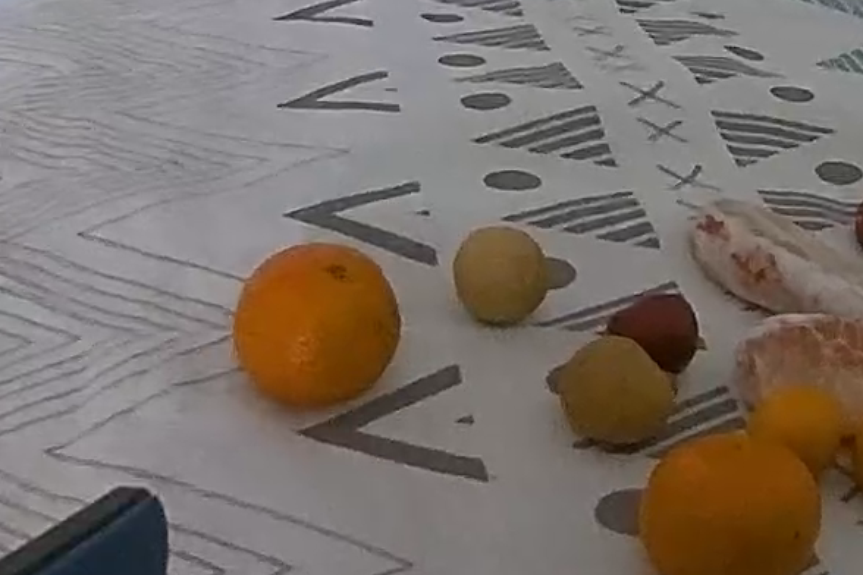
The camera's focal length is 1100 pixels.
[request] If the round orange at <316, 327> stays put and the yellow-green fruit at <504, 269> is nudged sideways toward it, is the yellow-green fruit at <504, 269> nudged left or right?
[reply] left
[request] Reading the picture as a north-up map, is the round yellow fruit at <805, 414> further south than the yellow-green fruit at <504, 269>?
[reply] yes
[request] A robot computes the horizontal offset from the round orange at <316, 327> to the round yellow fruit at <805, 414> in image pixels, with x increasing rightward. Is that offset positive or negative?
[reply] positive
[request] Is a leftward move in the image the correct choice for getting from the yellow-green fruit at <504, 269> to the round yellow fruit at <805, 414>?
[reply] no
